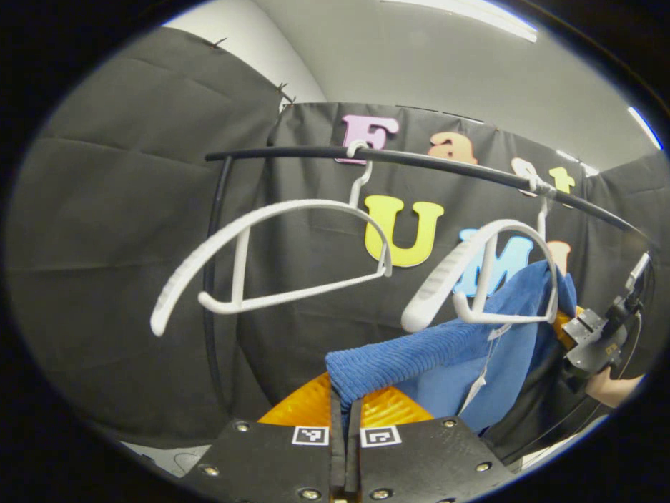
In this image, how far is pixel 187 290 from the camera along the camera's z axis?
0.75 metres

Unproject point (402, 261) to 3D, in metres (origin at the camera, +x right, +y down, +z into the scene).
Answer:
(0.287, 0.048, 0.945)

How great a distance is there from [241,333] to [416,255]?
94.3cm

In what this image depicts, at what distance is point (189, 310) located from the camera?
2.474 ft

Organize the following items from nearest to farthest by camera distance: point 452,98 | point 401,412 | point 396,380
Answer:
point 401,412 < point 396,380 < point 452,98

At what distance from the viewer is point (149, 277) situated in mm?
572

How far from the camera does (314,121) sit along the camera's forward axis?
3.400 feet

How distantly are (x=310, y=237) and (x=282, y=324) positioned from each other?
461 millimetres

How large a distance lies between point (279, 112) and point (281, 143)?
12.37 inches

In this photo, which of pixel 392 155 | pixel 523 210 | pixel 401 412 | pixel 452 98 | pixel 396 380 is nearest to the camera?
pixel 401 412

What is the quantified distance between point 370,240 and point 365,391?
88.4cm

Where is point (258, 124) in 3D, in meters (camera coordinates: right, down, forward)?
(-0.401, -0.744, 0.962)

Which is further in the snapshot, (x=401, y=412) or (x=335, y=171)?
(x=335, y=171)

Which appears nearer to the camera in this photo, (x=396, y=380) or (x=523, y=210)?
(x=396, y=380)

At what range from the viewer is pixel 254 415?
0.98m

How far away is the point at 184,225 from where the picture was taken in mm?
700

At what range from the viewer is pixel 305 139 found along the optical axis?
1.04 meters

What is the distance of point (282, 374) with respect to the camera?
97.0cm

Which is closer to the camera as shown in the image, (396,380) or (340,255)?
(396,380)

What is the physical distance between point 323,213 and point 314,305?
45.1 centimetres

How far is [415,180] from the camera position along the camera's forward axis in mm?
960

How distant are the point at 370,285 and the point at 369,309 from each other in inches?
4.53

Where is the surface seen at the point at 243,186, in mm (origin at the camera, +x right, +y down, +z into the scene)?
(-415, -333, 937)
